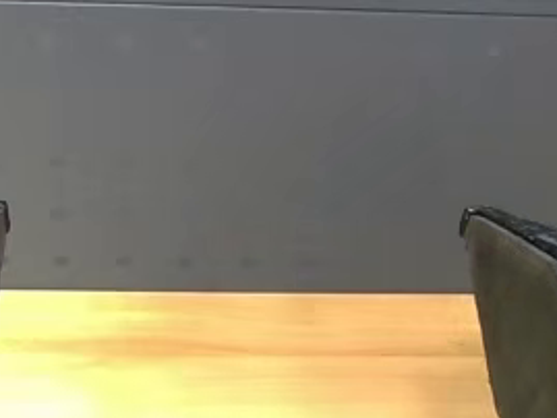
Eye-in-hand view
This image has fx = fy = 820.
Operator: Of the point at [266, 30] and the point at [63, 228], which lies nearer to the camera?
Robot: The point at [266, 30]
Operator: Of the point at [286, 379] and the point at [295, 32], which lies nearer to the camera?
Robot: The point at [295, 32]
Operator: How much distance separates the camera from the point at [191, 387]?
Robot: About 0.294 m
Operator: Work out how far the point at [50, 100] is from the camera's viewpoint.
Robot: About 0.261 m
Operator: How much distance lies between the point at [108, 404] and the point at [286, 379], point to point?
Robot: About 0.065 m
Operator: Estimate how far the point at [63, 228] lies from the point at [50, 100] in the physical scene.
Robot: About 0.056 m
Operator: Camera-to-point at [108, 404] range?
Robot: About 0.284 m
